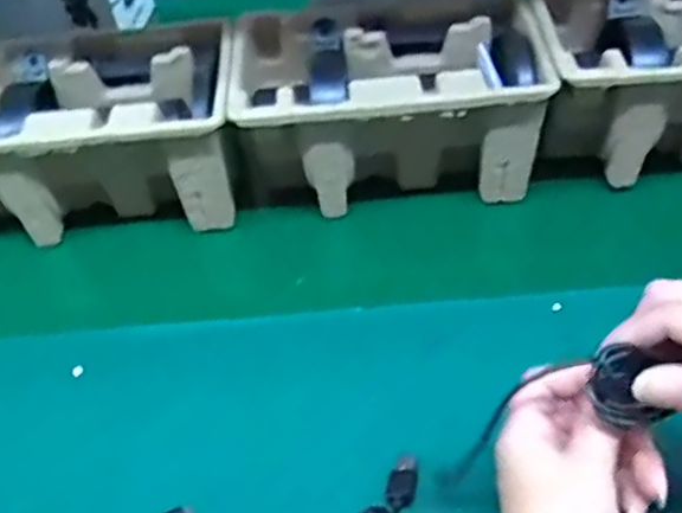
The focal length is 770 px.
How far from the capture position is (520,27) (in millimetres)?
582

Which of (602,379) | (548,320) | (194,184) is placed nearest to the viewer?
(602,379)

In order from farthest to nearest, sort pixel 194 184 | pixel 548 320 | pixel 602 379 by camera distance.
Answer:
pixel 194 184 → pixel 548 320 → pixel 602 379

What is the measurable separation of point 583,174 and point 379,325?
23.1 cm

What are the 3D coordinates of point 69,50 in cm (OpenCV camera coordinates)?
(-21.5, -16.3, 61.2)

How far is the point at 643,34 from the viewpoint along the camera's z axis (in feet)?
1.815

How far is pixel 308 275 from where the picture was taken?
0.612 metres

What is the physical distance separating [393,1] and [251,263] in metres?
0.236

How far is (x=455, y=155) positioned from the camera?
593 millimetres

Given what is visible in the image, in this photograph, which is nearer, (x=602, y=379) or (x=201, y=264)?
(x=602, y=379)

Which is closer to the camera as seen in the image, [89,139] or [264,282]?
[89,139]

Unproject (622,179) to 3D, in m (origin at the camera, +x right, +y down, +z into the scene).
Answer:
(0.213, -0.058, 0.587)

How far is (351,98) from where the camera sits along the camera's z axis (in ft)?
1.757

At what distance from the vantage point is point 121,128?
0.526 metres

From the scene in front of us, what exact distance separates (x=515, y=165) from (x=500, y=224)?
0.060 meters

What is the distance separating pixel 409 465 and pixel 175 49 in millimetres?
363

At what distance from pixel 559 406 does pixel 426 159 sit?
262mm

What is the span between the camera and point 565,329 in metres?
0.507

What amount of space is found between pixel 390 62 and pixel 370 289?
0.178 metres

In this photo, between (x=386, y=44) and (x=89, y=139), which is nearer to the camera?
(x=89, y=139)

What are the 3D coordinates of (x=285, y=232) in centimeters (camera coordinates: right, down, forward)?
(-4.4, -1.9, 61.0)

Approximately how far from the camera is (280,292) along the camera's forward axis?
0.614 meters

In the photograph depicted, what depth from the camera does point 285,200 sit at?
0.624 m
